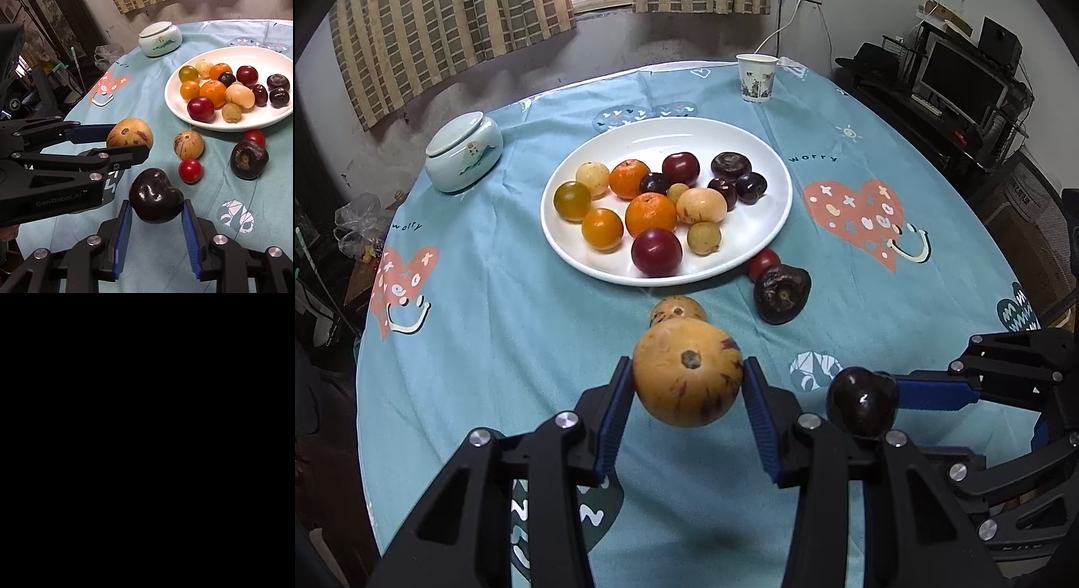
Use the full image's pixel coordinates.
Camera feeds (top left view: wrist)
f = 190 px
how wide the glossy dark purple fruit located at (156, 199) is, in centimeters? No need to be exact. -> About 4 centimeters.
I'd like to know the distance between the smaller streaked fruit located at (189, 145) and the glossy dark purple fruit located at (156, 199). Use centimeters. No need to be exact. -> About 14 centimeters.
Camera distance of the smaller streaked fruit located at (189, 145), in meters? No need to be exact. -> About 0.23 meters.
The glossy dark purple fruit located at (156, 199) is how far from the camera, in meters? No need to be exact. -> About 0.11 meters.
